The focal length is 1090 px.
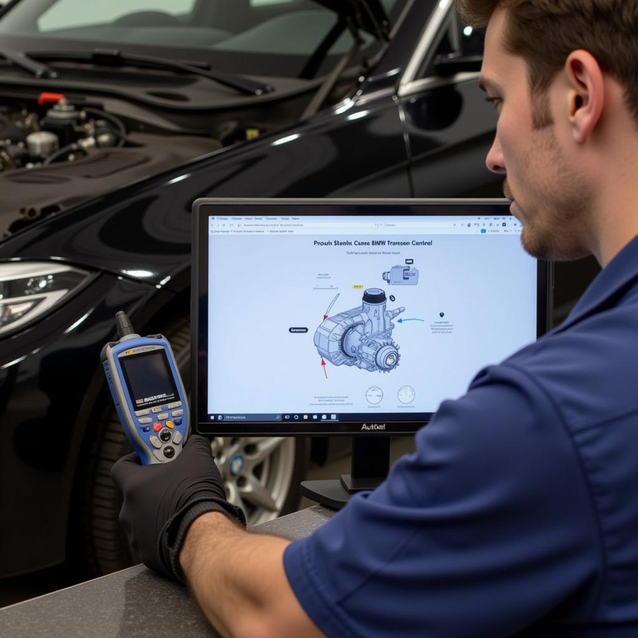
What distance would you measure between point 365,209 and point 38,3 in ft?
8.24

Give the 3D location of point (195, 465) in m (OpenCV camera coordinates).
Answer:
(-0.17, 0.20, 1.47)

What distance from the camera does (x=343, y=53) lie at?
10.6 ft

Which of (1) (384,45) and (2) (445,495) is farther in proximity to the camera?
(1) (384,45)

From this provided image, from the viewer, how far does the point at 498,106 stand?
50.1 inches

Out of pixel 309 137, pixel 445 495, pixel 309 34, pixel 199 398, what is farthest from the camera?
pixel 309 34

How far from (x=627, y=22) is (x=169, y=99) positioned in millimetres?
2279

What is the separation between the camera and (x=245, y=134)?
3119mm

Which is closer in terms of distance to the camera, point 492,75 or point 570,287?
point 492,75

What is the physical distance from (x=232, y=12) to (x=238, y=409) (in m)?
2.19

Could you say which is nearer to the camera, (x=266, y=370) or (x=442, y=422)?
(x=442, y=422)

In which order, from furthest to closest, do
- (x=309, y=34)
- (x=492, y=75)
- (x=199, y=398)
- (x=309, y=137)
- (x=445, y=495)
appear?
(x=309, y=34)
(x=309, y=137)
(x=199, y=398)
(x=492, y=75)
(x=445, y=495)

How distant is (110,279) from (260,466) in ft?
2.28

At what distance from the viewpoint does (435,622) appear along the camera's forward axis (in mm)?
976

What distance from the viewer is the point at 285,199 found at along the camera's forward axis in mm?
1678

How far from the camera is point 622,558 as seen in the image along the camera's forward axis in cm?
93

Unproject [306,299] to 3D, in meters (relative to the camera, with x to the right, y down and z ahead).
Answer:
(-0.02, -0.03, 1.68)

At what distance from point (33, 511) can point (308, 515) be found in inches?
37.3

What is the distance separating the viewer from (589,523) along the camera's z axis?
0.92 meters

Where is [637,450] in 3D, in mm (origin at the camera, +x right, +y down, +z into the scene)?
(268, 111, 917)

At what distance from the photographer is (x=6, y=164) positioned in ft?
10.1

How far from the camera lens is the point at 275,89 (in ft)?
10.3

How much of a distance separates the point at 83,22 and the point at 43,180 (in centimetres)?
118
